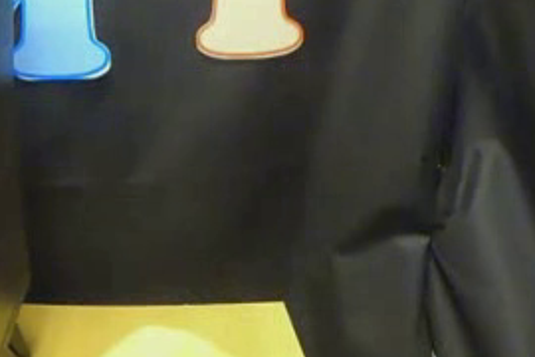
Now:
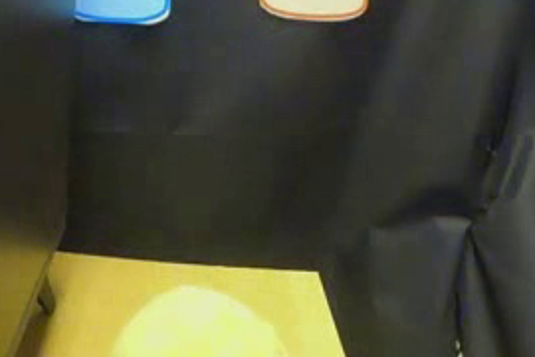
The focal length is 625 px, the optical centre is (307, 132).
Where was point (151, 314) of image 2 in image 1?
[117, 355]
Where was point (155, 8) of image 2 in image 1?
[96, 62]
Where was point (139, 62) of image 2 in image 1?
[85, 116]
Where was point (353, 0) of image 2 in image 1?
[289, 35]
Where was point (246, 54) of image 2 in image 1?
[189, 98]
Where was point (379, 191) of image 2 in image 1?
[336, 217]
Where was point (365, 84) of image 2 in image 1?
[311, 115]
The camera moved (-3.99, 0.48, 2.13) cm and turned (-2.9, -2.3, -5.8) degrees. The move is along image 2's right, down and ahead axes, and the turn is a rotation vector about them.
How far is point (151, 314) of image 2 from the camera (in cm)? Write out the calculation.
Match in image 1: (117, 355)
Lens distortion: too large to triangulate
Depth ≈ 55.6 cm
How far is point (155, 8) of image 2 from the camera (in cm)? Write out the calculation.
Match in image 1: (96, 62)
Lens distortion: too large to triangulate
Depth ≈ 80.5 cm
